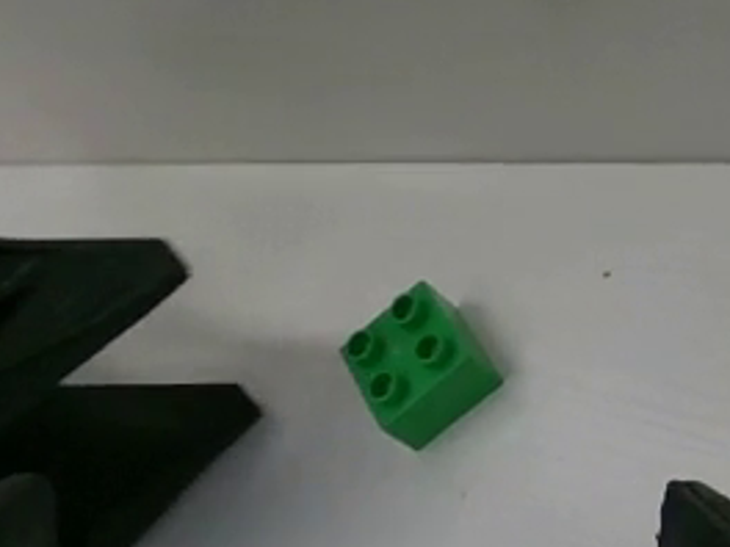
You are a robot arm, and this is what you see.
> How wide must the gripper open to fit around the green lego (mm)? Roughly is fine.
34
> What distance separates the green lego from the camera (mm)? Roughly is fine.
287
